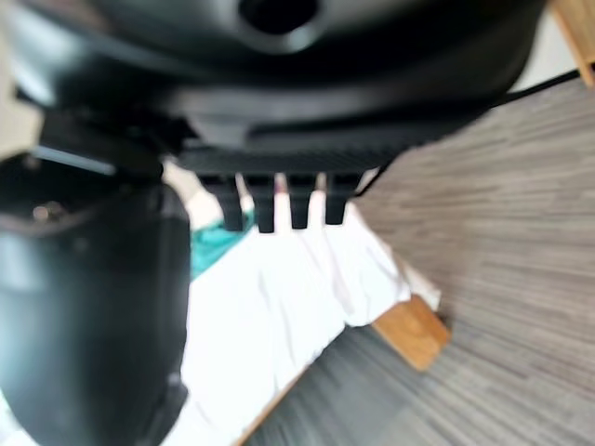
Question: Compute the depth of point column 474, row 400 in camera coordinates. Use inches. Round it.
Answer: 27

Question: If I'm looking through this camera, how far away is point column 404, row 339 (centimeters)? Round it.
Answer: 73

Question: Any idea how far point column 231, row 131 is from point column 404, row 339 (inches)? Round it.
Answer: 31

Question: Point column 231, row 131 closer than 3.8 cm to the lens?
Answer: No.

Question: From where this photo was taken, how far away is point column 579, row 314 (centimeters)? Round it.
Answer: 63

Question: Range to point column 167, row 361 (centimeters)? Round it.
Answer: 8

